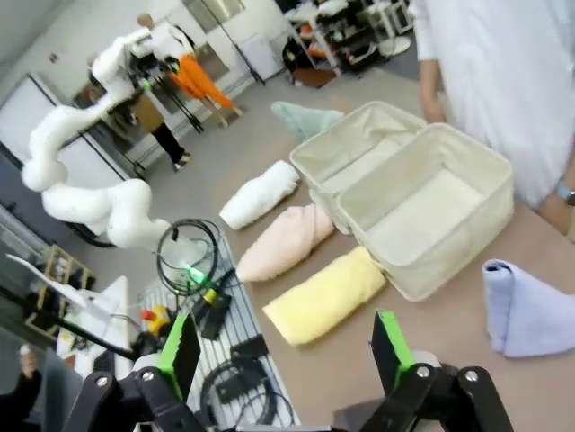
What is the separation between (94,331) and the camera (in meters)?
1.117

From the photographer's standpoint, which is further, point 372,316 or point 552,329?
point 372,316

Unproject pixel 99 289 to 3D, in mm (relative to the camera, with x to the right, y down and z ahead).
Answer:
(-2085, 727, 3144)

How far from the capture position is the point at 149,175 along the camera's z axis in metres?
4.280

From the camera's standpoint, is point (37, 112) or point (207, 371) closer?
point (207, 371)

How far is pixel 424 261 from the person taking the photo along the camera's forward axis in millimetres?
471

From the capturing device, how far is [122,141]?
4261 mm

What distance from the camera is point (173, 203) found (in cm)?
330.1

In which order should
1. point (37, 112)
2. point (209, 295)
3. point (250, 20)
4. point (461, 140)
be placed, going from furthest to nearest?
point (250, 20)
point (37, 112)
point (209, 295)
point (461, 140)

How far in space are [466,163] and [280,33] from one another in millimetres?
4293

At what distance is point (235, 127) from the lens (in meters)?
3.678

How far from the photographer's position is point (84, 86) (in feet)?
11.115

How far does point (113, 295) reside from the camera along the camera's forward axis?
1219 mm

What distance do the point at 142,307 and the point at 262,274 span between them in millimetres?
739

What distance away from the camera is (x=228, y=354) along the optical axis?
86.5cm

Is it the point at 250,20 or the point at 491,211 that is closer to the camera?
the point at 491,211

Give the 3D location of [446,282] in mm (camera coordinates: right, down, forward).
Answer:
(293, 107, 542)

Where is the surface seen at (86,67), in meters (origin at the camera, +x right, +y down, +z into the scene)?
(-2.561, -1.984, 3.257)

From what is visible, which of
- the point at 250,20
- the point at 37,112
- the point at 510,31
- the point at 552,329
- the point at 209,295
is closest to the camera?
the point at 552,329

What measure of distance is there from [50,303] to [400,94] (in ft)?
11.936

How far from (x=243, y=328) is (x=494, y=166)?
0.753m

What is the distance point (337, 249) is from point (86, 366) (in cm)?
108.0

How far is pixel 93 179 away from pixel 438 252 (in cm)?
432.2
